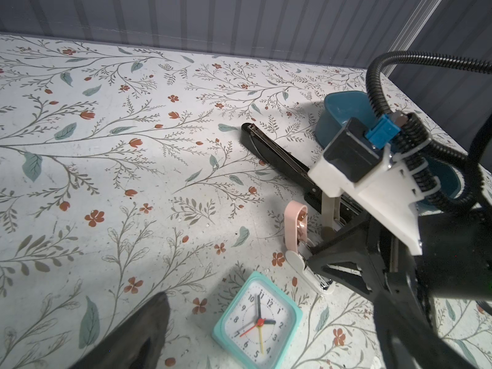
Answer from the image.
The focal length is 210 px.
[request] What horizontal direction in the frame should the pink stapler be shifted so that it lines up with the gripper? Format: JSON
[reply] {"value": "left"}
[request] camera frame: the location of the teal clock located at (255, 328) relative to the pink stapler located at (298, 244), as left/right, up/down, forward/back distances? Answer in inches. Use signs: + is right and up and forward. Format: JSON
[reply] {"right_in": -1.8, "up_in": -2.1, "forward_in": -2.2}
